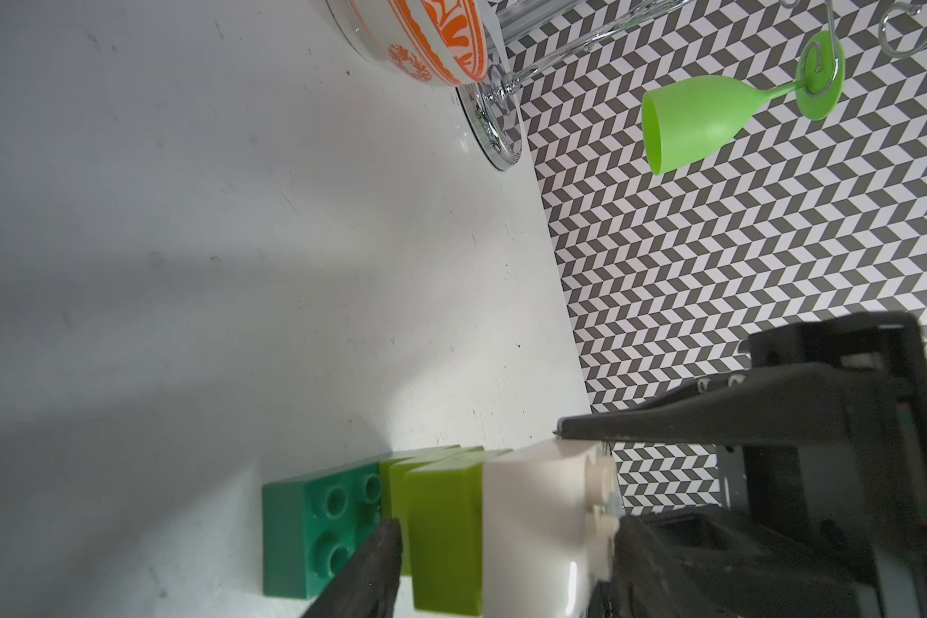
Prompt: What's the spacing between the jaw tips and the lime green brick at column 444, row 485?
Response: about 0.016 meters

